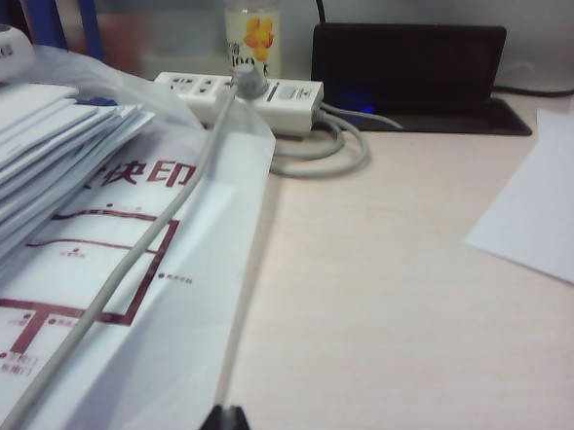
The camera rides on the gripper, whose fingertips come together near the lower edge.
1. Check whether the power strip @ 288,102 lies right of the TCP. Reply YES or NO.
YES
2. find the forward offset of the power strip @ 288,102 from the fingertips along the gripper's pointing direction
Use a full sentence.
Along where the gripper points, the separation between its tips and the power strip @ 288,102 is 15.7 inches.
